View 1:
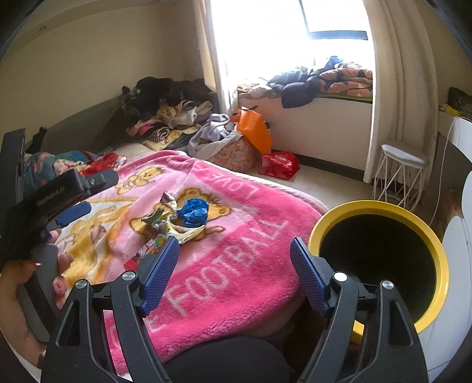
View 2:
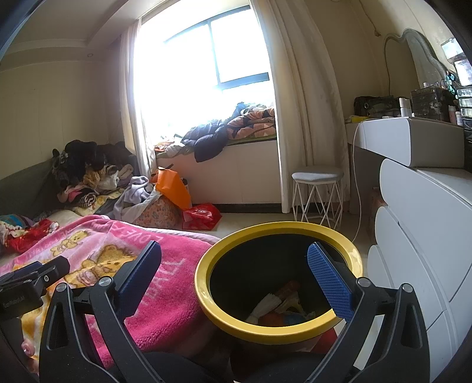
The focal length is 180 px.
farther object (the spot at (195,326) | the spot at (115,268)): The spot at (115,268)
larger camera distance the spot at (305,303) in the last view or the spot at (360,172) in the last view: The spot at (360,172) in the last view
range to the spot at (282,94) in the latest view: 3.5 ft
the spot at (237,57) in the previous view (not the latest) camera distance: 5.2 ft
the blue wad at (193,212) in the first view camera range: 1.1 ft
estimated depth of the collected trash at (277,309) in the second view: 1.1 ft
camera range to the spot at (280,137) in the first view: 5.4 ft
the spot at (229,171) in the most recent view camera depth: 5.3 ft
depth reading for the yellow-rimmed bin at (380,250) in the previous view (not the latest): 0.9 ft
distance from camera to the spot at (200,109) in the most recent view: 7.4 ft
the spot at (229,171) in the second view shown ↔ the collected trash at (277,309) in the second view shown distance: 4.5 ft
